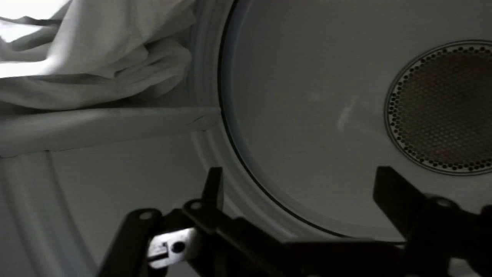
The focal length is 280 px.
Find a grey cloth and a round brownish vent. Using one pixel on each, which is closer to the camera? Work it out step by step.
Grey cloth: at (84, 57), depth ≈ 29.0 cm
Round brownish vent: at (438, 107), depth ≈ 46.8 cm
Comparison: 29.0 < 46.8
Answer: grey cloth
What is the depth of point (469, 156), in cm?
46.4
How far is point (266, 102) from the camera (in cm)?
58.7
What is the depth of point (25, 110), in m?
0.339
